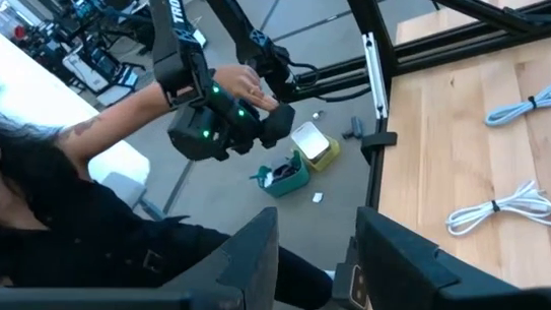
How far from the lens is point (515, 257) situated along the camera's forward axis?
1.133 feet

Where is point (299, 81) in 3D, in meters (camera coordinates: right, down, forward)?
(0.058, -0.171, 0.776)

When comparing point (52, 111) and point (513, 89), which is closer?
point (513, 89)

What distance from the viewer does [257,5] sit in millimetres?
3980

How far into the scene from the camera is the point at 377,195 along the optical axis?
0.491m

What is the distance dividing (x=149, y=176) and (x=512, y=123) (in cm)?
264.0

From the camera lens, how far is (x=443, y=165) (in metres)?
0.462

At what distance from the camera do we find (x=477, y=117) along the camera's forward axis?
0.481 metres

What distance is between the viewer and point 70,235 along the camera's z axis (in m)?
0.626

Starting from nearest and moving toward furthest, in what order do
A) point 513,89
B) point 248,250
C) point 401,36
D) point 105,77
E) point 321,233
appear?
point 248,250
point 513,89
point 401,36
point 321,233
point 105,77

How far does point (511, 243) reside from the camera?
1.167 feet

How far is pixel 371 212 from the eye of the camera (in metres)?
0.098

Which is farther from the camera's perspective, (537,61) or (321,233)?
(321,233)

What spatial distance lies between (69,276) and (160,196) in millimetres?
1873

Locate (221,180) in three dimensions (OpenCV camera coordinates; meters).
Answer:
(-0.345, 0.165, 2.151)

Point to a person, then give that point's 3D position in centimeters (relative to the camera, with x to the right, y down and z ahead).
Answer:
(59, 211), at (-40.1, 10.6, 62.2)

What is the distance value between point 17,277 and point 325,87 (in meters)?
0.658

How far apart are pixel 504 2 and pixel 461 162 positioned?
366 mm
